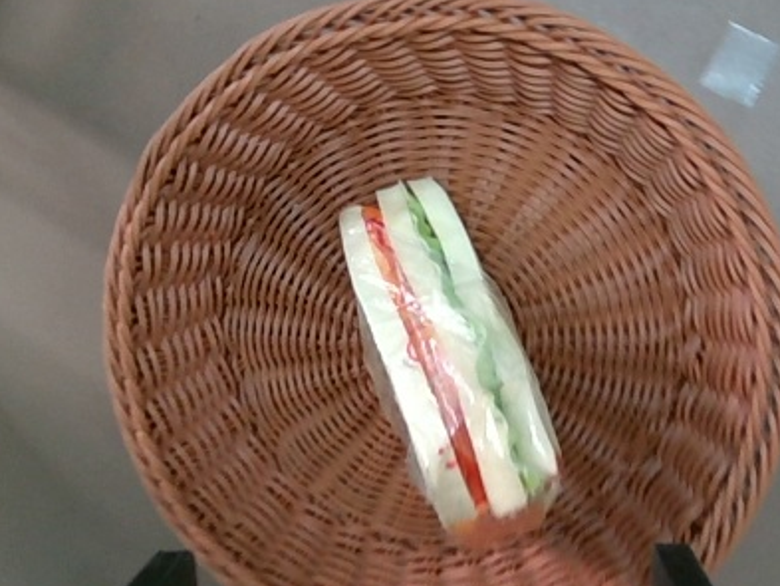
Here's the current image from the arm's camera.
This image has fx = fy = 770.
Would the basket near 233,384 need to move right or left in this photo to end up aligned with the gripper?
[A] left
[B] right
[B] right

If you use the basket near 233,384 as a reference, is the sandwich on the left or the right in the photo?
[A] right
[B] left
[A] right

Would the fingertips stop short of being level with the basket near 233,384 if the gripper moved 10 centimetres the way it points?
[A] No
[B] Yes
[B] Yes

